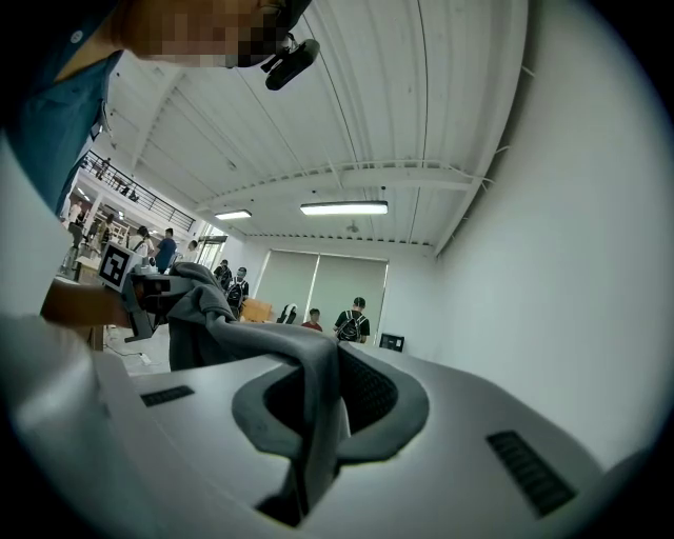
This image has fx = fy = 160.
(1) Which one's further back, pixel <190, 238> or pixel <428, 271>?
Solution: pixel <190, 238>
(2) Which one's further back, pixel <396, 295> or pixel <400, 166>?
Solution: pixel <396, 295>
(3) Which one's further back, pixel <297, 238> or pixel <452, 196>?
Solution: pixel <297, 238>
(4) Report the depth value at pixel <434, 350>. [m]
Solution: 2.45 m
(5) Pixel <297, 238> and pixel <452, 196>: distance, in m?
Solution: 3.55 m
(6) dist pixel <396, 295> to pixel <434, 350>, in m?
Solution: 1.27 m
